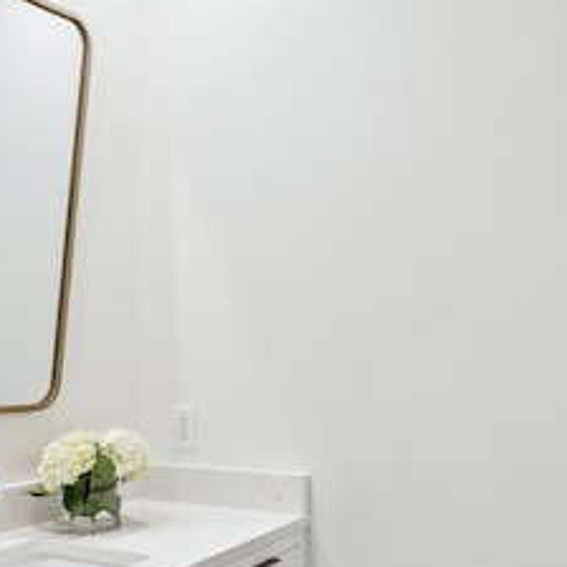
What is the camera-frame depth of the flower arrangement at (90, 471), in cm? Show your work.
Edge pixels: (36, 470), (149, 470)
Physical size across the view: about 26.6 cm
Size in pixels = 149 - 36 = 113 px
Focal length: about 710 px
Distance = focal length * physical size / size in pixels = 710 * 26.6 / 113 = 167.1 cm
